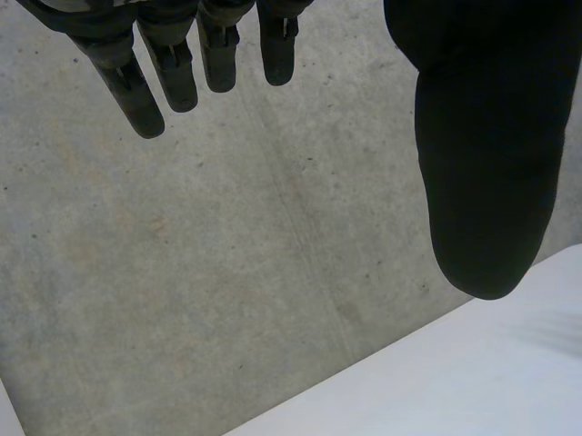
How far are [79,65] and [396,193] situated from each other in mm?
665

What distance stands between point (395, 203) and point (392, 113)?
198mm

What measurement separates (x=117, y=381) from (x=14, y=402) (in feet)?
0.524

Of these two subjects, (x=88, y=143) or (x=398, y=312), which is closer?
(x=88, y=143)

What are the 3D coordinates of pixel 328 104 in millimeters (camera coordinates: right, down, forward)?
(78, -245, 752)

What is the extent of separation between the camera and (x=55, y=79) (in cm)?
63.0

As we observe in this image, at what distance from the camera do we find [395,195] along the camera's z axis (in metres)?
0.776

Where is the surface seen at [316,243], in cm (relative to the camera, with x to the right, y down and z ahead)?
(4.9, 4.7, 72.9)

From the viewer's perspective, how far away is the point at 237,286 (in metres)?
0.687

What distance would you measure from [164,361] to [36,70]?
0.567 m

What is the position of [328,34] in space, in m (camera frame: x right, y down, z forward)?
(0.079, -0.401, 0.760)

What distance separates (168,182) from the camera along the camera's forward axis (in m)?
0.668

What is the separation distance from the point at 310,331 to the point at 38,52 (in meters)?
0.718

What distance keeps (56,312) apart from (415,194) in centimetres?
73.4

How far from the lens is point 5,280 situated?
1.964ft

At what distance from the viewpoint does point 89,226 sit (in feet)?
2.076

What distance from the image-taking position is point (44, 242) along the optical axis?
61.4 centimetres

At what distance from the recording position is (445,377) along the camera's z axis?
1.869 ft

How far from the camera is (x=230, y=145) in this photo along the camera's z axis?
2.293 ft

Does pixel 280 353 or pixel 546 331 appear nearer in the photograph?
pixel 546 331
